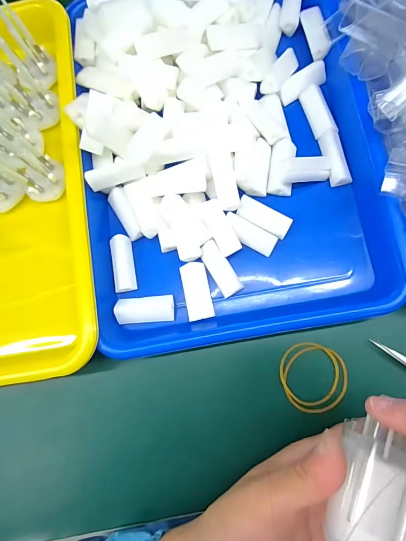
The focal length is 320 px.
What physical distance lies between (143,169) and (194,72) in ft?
0.314

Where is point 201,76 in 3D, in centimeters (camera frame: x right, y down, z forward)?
(-0.1, -16.7, 28.5)

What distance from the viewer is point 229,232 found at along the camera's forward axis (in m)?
0.261

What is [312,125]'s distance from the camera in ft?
0.937

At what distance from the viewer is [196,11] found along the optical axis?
284mm

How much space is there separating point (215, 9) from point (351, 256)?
9.52 inches

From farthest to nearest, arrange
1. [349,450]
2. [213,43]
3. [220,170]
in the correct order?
[213,43], [220,170], [349,450]

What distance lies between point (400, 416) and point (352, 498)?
51 mm

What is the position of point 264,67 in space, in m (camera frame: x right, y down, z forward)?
(0.053, -0.173, 0.278)

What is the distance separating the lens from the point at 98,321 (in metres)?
0.248

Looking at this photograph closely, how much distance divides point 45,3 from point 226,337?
33.4 cm

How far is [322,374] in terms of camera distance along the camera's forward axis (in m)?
0.250

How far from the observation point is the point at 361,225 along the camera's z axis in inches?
10.44

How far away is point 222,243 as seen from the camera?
0.263 meters

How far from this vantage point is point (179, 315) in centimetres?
26.5

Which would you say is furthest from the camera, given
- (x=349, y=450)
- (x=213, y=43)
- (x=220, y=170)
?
(x=213, y=43)

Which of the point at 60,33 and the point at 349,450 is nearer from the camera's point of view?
the point at 349,450

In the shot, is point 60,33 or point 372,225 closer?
point 372,225

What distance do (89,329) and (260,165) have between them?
190mm

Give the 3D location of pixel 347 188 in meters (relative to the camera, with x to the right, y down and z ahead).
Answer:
(0.124, -0.070, 0.274)

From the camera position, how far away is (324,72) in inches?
11.45

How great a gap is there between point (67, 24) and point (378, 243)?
1.098 ft

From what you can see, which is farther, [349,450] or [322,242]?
[322,242]
